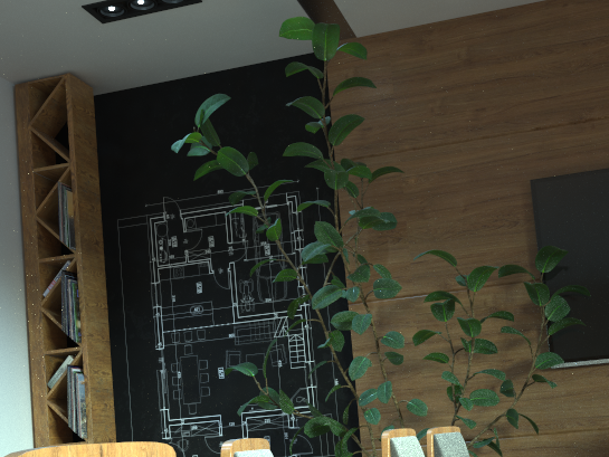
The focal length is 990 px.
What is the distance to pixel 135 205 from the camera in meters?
7.02

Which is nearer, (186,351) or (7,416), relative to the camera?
(7,416)

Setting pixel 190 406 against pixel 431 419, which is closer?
pixel 431 419

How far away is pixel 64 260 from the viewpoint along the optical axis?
21.7 feet

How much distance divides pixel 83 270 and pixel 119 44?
1461 mm

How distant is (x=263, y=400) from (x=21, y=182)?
229 centimetres

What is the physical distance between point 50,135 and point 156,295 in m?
1.34

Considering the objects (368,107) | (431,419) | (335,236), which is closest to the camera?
(335,236)

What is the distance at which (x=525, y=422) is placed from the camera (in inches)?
232

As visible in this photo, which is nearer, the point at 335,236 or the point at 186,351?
the point at 335,236

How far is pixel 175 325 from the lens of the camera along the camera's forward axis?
6765 mm

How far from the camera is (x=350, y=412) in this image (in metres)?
6.31

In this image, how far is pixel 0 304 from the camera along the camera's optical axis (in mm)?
6321

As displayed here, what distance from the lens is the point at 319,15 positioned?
20.6 feet

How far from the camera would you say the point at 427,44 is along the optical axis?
6513mm

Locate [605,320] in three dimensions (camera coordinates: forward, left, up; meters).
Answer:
(5.80, -1.78, -0.54)

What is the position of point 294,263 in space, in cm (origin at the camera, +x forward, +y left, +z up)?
(660, 7, -23)

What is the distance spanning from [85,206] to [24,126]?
0.70m

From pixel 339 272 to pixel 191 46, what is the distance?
5.70 ft

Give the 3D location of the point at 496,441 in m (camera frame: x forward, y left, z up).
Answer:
(5.80, -1.15, -1.27)

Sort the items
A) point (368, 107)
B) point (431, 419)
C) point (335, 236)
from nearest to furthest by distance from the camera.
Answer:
point (335, 236)
point (431, 419)
point (368, 107)

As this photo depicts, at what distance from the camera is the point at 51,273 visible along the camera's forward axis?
265 inches

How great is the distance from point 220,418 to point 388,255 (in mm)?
1568
